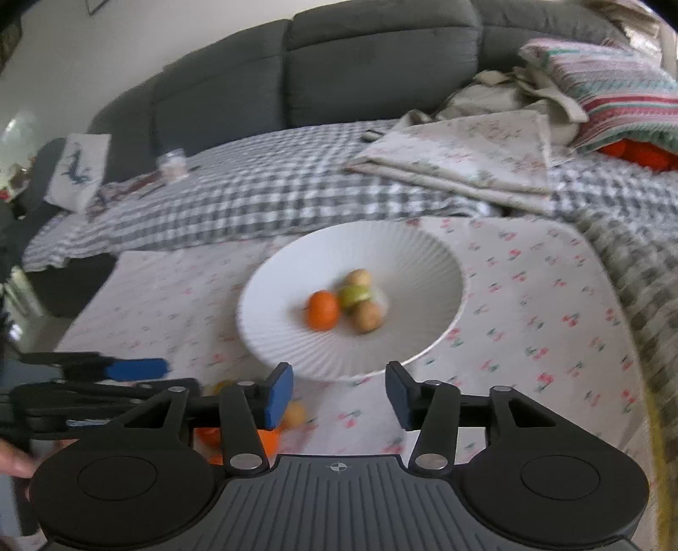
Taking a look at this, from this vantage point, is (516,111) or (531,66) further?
(531,66)

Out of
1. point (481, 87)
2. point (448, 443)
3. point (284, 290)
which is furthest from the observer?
point (481, 87)

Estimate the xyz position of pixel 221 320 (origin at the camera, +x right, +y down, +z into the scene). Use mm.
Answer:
(-138, 32, 348)

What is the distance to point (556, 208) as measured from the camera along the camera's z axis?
13.16 inches

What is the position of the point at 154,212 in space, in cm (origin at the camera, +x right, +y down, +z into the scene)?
(-37.0, -15.9, 53.8)

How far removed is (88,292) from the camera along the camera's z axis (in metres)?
0.69

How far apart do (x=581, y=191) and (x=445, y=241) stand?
232 millimetres

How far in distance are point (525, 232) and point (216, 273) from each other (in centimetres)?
41.0

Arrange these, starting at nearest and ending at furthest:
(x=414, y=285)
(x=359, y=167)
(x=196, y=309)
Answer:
(x=414, y=285) → (x=196, y=309) → (x=359, y=167)

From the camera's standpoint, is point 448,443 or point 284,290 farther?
point 284,290

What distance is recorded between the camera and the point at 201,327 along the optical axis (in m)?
0.35

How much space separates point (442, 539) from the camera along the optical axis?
0.118ft

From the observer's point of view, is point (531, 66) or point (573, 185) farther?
point (531, 66)

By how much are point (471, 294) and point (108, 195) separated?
3.751ft

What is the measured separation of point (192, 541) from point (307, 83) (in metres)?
0.99

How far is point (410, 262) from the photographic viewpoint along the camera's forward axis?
32.1 centimetres

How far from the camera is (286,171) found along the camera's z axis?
0.51 m

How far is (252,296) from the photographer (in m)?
0.31

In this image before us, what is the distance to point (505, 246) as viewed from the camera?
0.32 m

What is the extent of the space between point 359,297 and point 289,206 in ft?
0.74

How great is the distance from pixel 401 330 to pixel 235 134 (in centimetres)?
91.7

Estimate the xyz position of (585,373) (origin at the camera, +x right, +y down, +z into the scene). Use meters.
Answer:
(0.194, 0.064, 0.188)

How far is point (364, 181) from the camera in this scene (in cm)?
43.7
